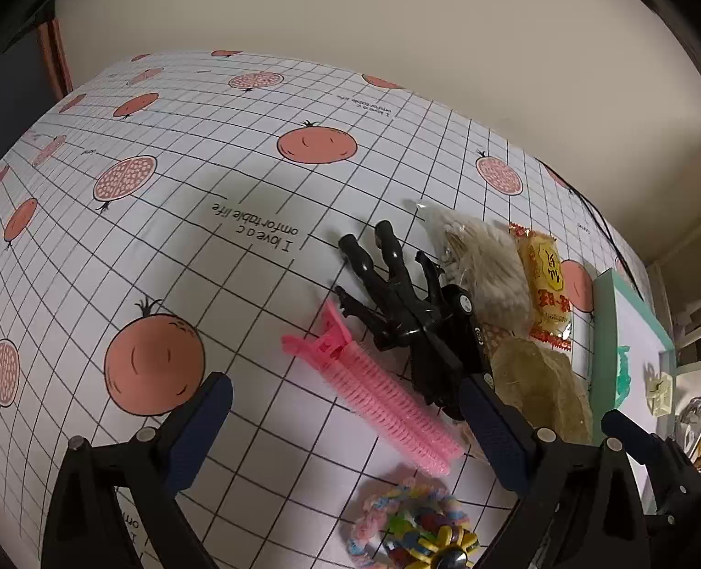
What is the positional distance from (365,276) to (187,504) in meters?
0.167

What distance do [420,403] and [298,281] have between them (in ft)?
0.329

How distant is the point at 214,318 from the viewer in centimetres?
14.7

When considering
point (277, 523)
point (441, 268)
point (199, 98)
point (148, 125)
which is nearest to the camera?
point (277, 523)

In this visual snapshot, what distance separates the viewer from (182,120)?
22.7 cm

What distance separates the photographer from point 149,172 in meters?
0.188

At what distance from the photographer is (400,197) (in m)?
0.215

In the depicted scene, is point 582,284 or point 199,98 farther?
point 199,98

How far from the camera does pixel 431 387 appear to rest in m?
0.132

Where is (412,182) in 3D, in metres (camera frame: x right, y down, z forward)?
(0.053, -0.088, 0.227)

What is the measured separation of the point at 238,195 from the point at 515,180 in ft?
0.961

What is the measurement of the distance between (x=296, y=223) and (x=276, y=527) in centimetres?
18.6

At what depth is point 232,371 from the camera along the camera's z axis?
0.136 metres

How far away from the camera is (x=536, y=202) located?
0.264 m

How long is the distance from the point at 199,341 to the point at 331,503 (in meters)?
0.113

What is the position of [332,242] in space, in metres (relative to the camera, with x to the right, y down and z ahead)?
(-0.012, -0.028, 0.183)

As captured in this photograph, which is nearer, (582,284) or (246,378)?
(246,378)

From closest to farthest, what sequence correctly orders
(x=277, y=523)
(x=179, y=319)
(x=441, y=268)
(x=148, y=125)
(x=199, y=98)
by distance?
(x=277, y=523) → (x=179, y=319) → (x=441, y=268) → (x=148, y=125) → (x=199, y=98)

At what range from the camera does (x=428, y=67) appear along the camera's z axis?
0.335m

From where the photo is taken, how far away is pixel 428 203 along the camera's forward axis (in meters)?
0.219

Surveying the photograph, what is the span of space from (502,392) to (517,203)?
0.669 ft

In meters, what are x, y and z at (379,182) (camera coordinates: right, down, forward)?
(0.024, -0.083, 0.219)

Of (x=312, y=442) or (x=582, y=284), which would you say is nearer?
(x=312, y=442)
